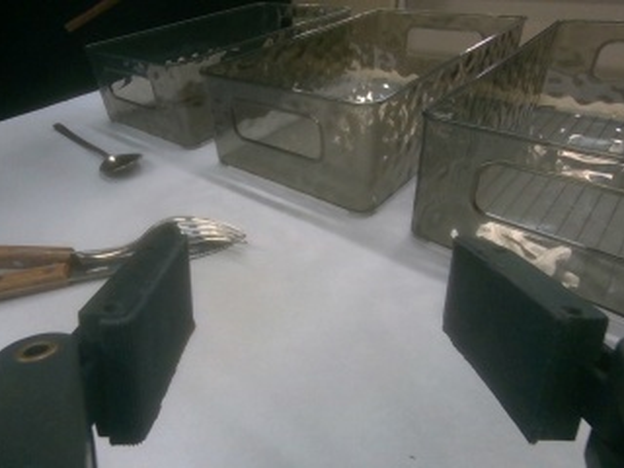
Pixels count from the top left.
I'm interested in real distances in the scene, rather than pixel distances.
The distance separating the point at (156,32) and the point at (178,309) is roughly 18.4 inches.
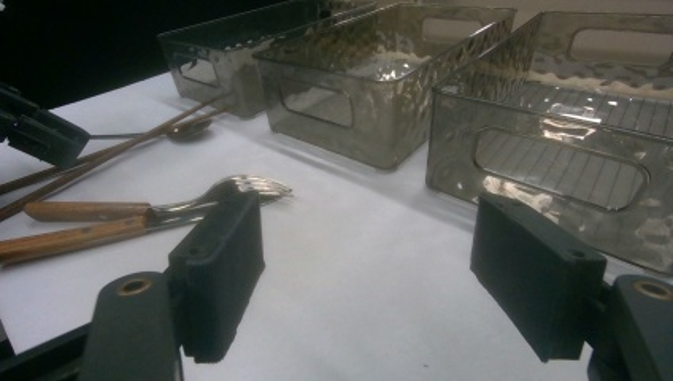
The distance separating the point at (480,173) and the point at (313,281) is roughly 5.0 inches.
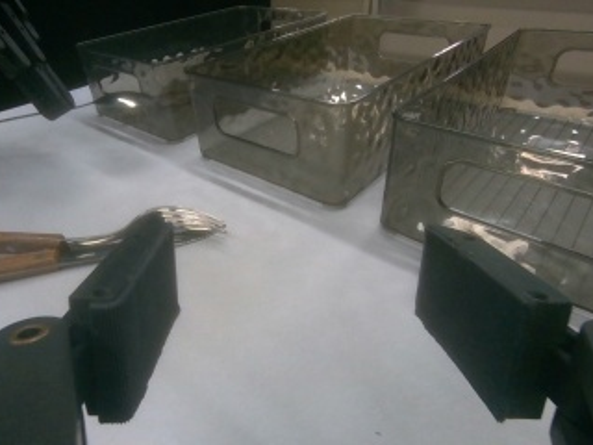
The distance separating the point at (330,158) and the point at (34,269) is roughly 7.8 inches.
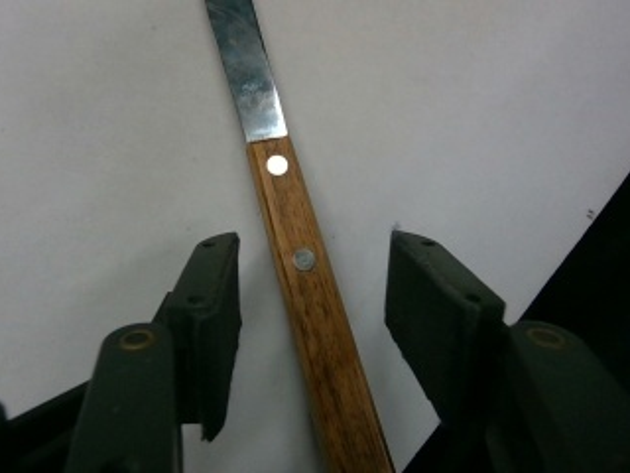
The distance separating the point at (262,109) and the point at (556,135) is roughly 3.8 inches.
